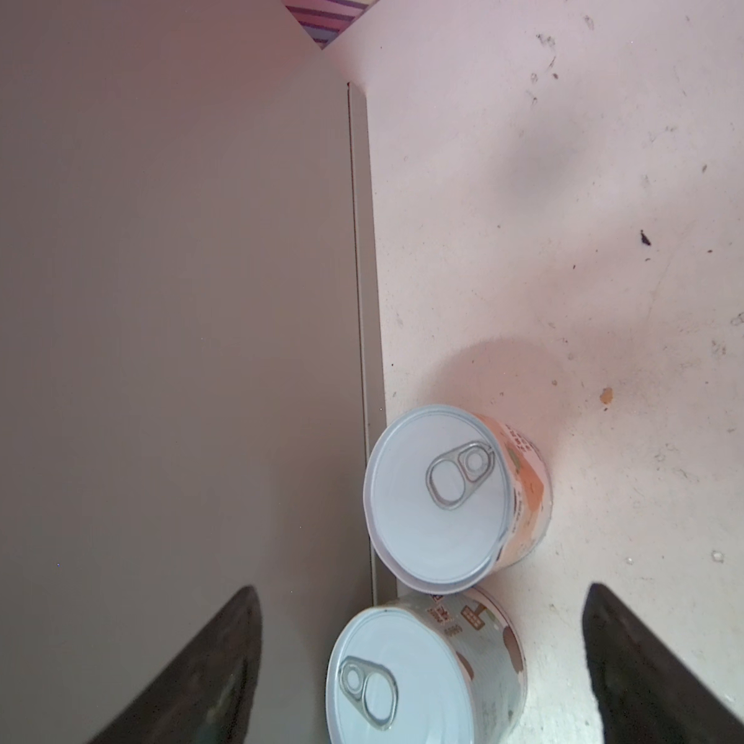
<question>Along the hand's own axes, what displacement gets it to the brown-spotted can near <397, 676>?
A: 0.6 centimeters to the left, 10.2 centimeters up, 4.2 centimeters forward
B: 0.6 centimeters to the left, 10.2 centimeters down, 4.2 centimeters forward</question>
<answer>B</answer>
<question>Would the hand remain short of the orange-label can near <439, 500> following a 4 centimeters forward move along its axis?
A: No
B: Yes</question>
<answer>B</answer>
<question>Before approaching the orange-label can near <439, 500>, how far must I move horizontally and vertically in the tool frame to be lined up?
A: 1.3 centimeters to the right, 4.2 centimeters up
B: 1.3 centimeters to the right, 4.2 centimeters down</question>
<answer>B</answer>
